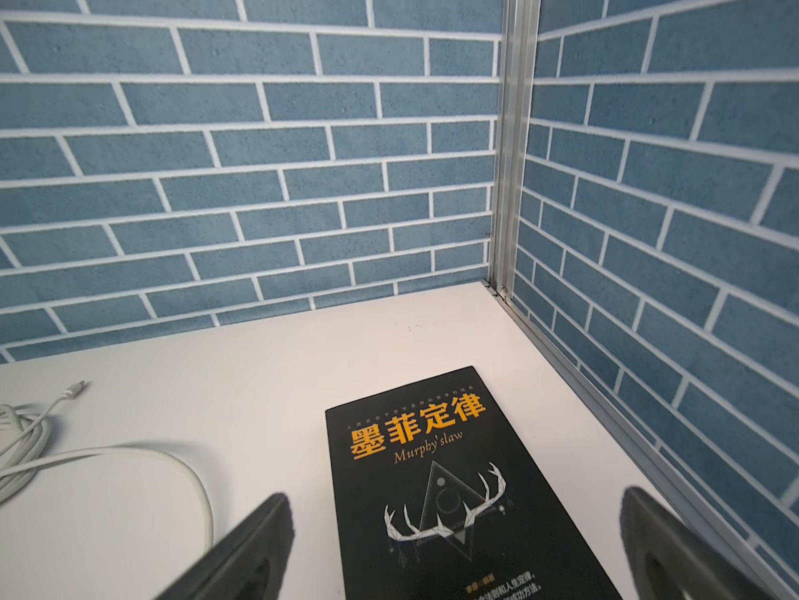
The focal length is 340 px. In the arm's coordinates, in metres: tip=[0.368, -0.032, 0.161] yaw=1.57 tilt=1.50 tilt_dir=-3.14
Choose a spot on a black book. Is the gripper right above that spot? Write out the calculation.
Black book: at (430, 467)
Spot straight below the gripper: below the image
Gap right in the image ≈ -0.015 m
Gap up in the image ≈ 0.112 m
Image right, in the arm's axes = (cos(yaw), sin(yaw)) = (cos(1.57), sin(1.57)) = (0.001, 1.000)
Image up, in the arm's axes = (-sin(yaw), cos(yaw)) = (-1.000, 0.001)
Move = gap right * image right + gap up * image up = -0.015 * (0.001, 1.000) + 0.112 * (-1.000, 0.001) = (-0.112, -0.015) m
Goal = tip + move = (0.368, -0.032) + (-0.112, -0.015) = (0.256, -0.047) m
Distance to move = sqrt((-0.112)^2 + (-0.015)^2) = 0.113 m
Lined up (within 0.02 m)? 0.113 >= 0.02, so no
